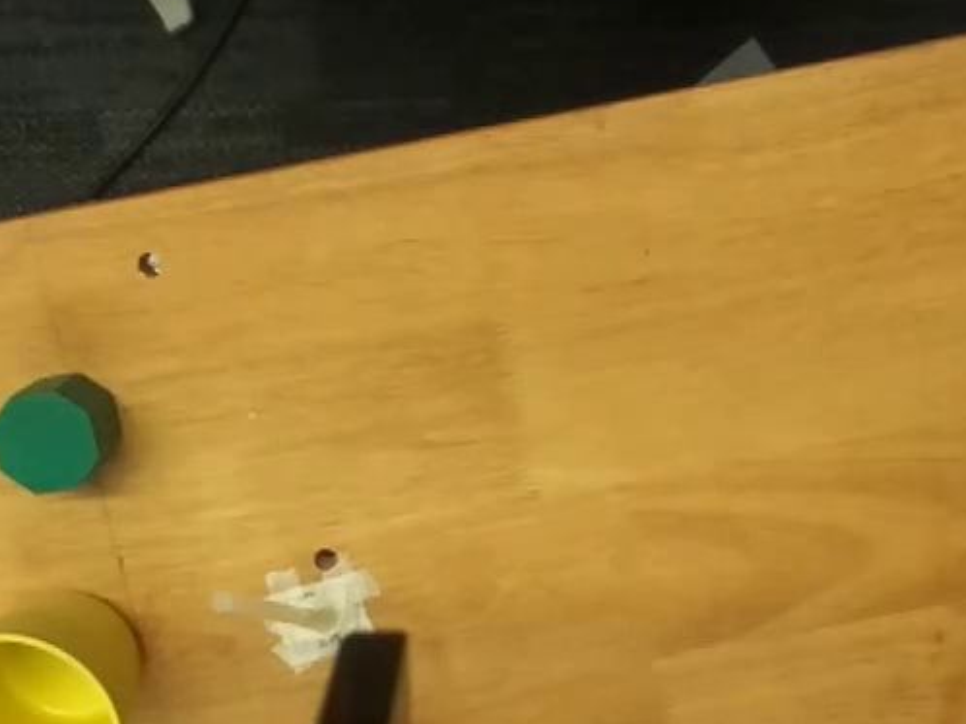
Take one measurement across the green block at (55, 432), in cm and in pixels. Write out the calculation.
Actual span: about 4.0 cm
Edges: (42, 378), (70, 487)
Apparent span = sqrt((70 - 42)^2 + (487 - 378)^2) = 113 px
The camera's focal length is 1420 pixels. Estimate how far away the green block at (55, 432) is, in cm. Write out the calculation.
Distance = focal length * actual span / apparent span = 1420 * 4.0 / 113 = 50.3 cm
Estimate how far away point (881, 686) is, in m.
0.589
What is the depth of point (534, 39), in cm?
120.4
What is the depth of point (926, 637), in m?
0.583
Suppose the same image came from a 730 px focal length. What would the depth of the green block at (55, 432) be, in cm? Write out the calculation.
Distance = focal length * actual span / apparent span = 730 * 4.0 / 113 = 25.8 cm
